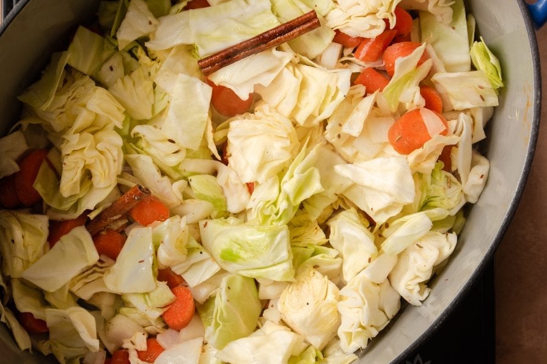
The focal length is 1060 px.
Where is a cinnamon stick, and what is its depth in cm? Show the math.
Pixel: (261, 42)
Edges: (200, 67), (318, 18)
Span in the image = sqrt((318 - 200)^2 + (67 - 18)^2) = 128 px
True span: about 7.0 cm
Distance = focal length * true span / span in the image = 1060 * 7.0 / 128 = 58.0 cm
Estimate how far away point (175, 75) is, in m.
0.590
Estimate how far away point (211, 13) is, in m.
0.586
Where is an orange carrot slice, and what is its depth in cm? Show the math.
Pixel: (413, 131)
Edges: (390, 143), (440, 114)
Span in the image = sqrt((440 - 390)^2 + (143 - 114)^2) = 58 px
True span: about 3.1 cm
Distance = focal length * true span / span in the image = 1060 * 3.1 / 58 = 56.7 cm
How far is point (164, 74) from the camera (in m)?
0.591
